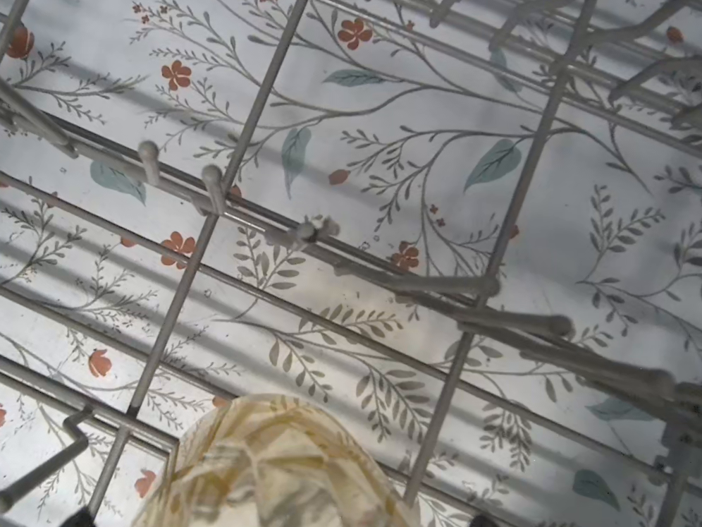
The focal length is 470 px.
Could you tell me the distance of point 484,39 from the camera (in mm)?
245

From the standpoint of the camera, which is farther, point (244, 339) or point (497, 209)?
point (497, 209)

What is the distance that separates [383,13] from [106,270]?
17.9cm

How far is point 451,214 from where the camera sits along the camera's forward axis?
0.766 ft

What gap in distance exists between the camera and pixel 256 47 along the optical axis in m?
0.230

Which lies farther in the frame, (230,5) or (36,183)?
(230,5)

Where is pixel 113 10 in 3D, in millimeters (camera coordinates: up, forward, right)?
(118, 223, -119)

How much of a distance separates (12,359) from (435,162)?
0.711 ft

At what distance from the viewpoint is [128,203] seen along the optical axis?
21.3cm

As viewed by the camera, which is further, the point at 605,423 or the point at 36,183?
the point at 605,423

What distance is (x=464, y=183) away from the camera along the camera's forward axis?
23.6 centimetres

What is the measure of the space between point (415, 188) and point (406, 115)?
1.34 inches

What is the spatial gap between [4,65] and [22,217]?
0.239 ft

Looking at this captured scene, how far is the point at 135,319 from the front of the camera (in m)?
0.208

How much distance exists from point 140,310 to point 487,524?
0.170 meters

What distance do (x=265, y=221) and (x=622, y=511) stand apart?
0.659 ft

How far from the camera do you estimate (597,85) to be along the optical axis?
250 millimetres

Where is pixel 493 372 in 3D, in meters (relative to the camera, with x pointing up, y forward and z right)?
(-0.047, 0.228, 0.063)

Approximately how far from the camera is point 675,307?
0.242 metres

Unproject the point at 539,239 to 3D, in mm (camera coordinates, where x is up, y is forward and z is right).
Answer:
(10, 238, 86)

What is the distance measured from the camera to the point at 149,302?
0.210 metres
